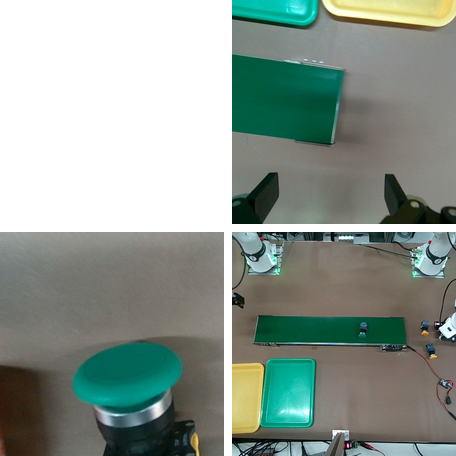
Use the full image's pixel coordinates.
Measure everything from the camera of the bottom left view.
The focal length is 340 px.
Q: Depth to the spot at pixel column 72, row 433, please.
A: Around 17.0 cm.
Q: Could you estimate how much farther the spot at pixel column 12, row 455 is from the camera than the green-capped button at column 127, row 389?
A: Around 6.4 cm.
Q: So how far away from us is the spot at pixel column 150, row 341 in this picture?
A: Around 14.4 cm.
